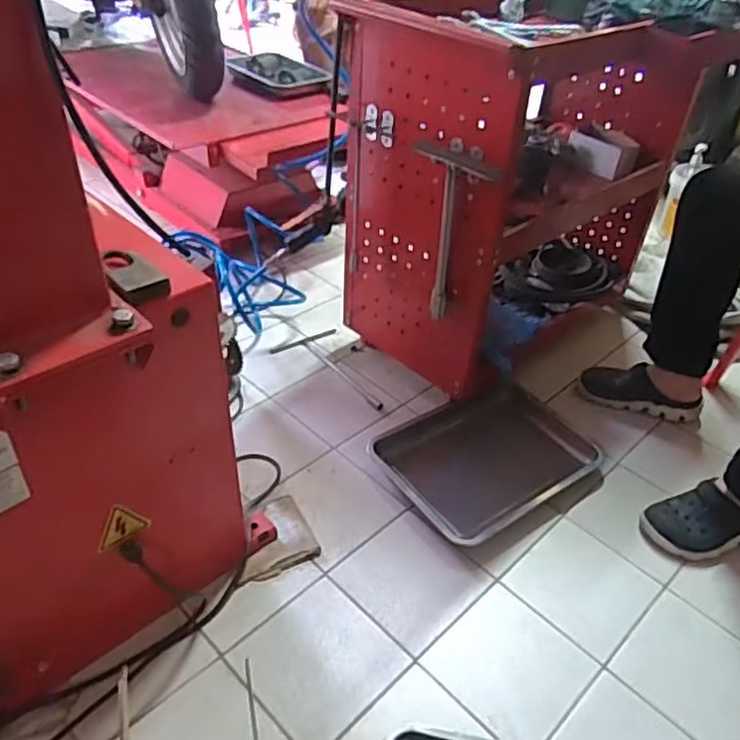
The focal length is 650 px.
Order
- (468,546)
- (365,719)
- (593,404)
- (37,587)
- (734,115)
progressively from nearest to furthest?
(37,587), (365,719), (468,546), (593,404), (734,115)

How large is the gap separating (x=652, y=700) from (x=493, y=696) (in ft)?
0.794

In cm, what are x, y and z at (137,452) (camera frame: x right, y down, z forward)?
(-29.3, 10.4, 82.2)

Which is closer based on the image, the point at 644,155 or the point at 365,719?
the point at 365,719

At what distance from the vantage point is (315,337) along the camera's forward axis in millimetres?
1685

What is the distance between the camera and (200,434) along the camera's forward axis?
2.841 ft

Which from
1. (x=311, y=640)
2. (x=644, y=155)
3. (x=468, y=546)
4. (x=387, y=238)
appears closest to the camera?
(x=311, y=640)

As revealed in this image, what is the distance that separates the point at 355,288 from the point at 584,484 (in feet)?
2.152

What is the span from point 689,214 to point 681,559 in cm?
69.5

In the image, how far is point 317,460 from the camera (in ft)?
4.239

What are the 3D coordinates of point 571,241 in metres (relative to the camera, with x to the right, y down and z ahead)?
(0.577, -0.368, 1.855)

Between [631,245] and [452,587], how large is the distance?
1.173m

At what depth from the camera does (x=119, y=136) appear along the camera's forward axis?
98.21 inches

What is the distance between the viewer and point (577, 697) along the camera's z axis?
0.930 metres

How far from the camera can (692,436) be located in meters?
1.442

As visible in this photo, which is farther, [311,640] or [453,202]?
[453,202]

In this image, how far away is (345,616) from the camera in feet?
3.352

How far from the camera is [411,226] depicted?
1.299 metres

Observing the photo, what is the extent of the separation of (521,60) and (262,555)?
883 mm

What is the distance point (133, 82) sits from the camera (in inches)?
87.11

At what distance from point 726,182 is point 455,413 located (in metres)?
0.698

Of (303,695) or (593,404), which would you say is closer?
(303,695)

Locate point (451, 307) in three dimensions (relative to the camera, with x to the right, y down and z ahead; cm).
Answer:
(16.4, -12.5, 131.0)
